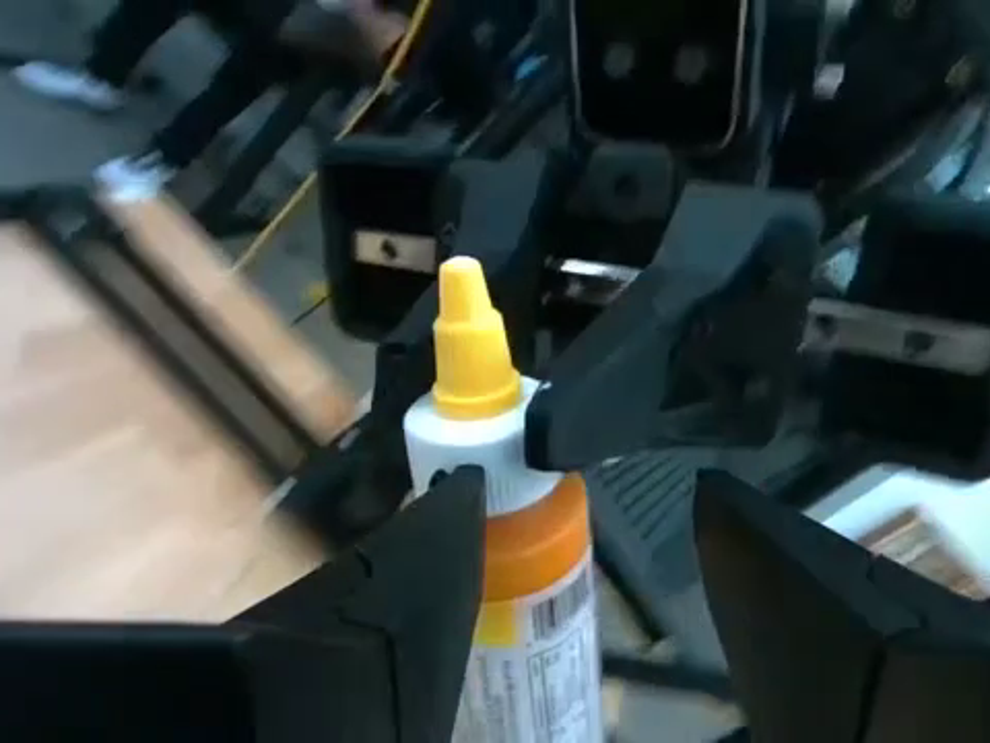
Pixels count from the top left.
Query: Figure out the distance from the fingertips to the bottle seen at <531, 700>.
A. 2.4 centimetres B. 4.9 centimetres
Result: B
